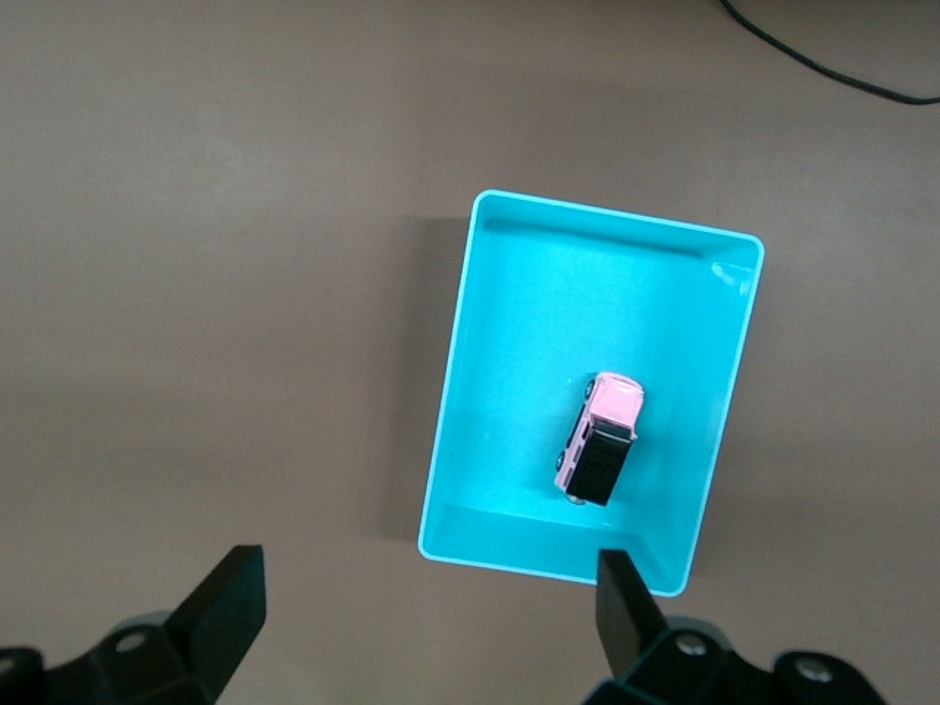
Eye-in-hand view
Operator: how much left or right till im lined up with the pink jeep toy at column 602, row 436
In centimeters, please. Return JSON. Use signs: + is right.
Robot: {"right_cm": 13.5}
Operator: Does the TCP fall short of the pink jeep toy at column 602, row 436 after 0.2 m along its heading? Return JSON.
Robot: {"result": true}
